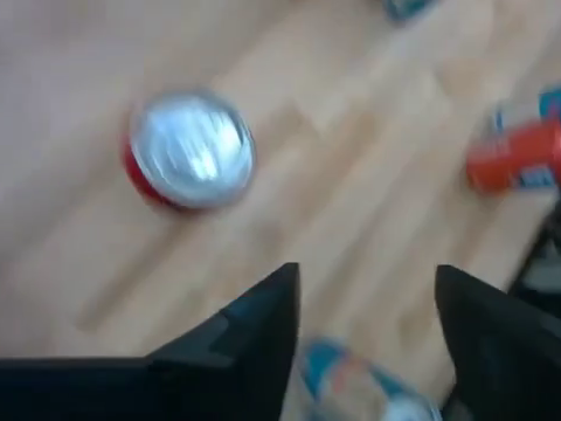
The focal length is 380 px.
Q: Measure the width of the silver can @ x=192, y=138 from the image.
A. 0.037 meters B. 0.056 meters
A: B
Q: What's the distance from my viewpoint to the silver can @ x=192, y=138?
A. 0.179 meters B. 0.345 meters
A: A
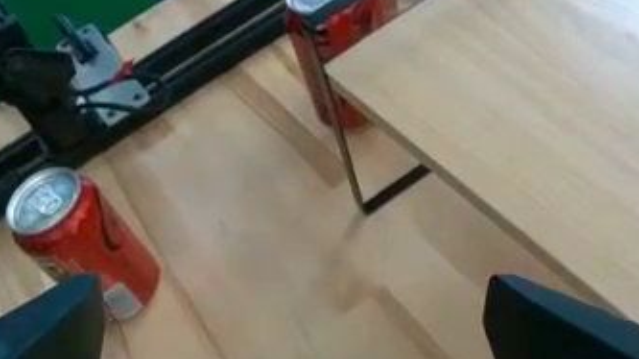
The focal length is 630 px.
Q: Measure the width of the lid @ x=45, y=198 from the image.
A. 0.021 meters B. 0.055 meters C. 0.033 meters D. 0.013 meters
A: B
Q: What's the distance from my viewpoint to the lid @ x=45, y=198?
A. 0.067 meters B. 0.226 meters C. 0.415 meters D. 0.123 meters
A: C
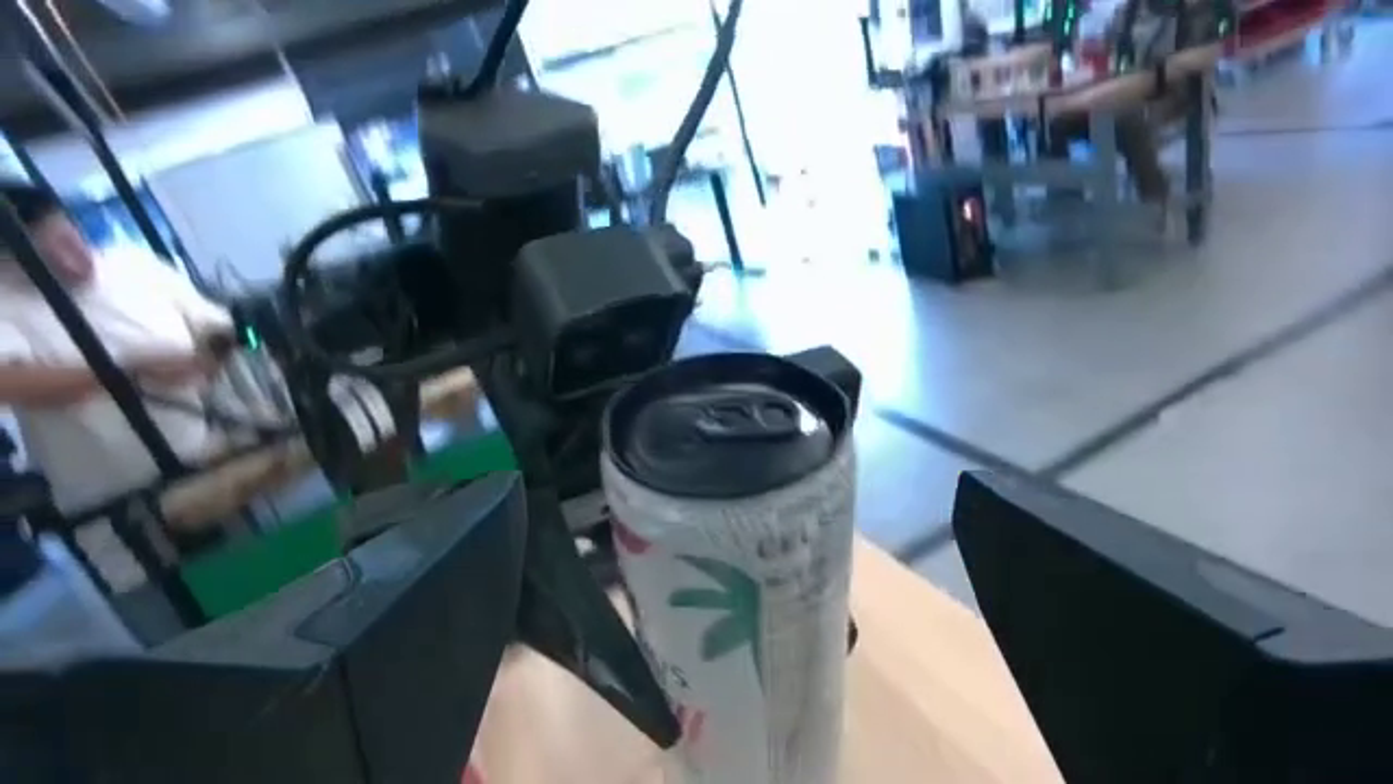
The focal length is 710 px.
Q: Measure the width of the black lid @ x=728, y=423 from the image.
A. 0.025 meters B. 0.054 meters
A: B
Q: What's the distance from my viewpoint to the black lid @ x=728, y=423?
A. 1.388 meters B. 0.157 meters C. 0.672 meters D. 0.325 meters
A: B
